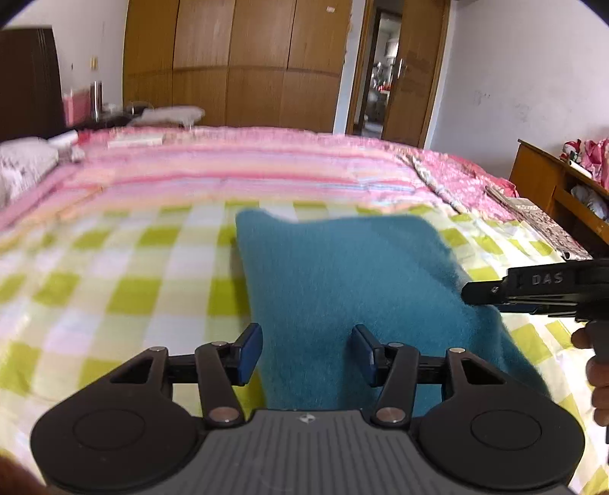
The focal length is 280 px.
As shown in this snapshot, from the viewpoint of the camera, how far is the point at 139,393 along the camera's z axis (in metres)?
0.061

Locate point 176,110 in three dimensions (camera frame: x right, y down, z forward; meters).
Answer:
(-0.660, -0.787, 1.183)

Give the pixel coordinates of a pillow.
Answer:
(23, 164)

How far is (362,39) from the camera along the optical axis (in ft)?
6.399

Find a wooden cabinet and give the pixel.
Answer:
[563, 183]

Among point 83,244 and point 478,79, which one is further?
point 478,79

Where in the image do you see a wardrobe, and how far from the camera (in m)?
(236,65), 1.578 m

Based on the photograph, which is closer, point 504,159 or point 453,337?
point 453,337

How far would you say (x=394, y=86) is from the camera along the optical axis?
1943mm

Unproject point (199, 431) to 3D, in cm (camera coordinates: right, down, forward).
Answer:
(-2.4, 3.8, 5.4)

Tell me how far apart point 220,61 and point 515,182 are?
2.025 m

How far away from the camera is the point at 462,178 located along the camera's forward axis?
82.1 centimetres

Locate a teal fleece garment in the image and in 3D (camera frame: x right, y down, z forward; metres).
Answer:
[350,267], at (0.035, 0.002, 0.220)

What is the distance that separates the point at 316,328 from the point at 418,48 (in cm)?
275.4

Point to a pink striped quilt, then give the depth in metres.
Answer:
(247,168), 0.600 metres

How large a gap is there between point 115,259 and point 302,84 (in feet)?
6.434

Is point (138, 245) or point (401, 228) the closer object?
point (401, 228)

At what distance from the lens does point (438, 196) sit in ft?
2.007

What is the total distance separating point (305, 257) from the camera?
229 millimetres

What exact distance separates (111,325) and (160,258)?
109 mm

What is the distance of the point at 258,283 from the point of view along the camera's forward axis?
0.699ft

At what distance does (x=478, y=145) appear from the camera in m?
1.987

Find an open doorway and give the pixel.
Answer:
(385, 72)
